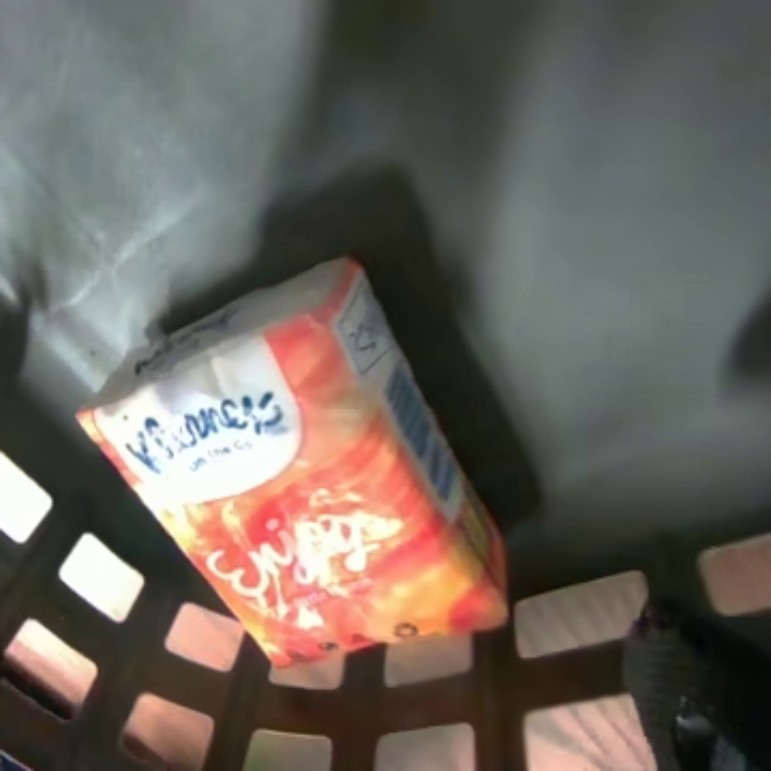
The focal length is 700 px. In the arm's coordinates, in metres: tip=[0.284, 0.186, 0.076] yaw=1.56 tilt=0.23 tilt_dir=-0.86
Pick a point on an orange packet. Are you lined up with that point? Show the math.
Orange packet: at (294, 482)
Going straight down, the gripper lands at: (331, 490)
Error right in the picture ~ -0.007 m
Error up in the picture ~ 0.001 m
Picture right, in the arm's axes = (cos(yaw), sin(yaw)) = (cos(1.56), sin(1.56)) = (0.011, 1.000)
Picture up, in the arm's axes = (-sin(yaw), cos(yaw)) = (-1.000, 0.011)
Move = error right * picture right + error up * picture up = -0.007 * (0.011, 1.000) + 0.001 * (-1.000, 0.011) = (-0.001, -0.007) m
New position = tip + move = (0.284, 0.186) + (-0.001, -0.007) = (0.283, 0.179) m
Distance to move = sqrt((-0.001)**2 + (-0.007)**2) = 0.007 m
Lined up (within 0.02 m)? 0.007 < 0.02, so yes
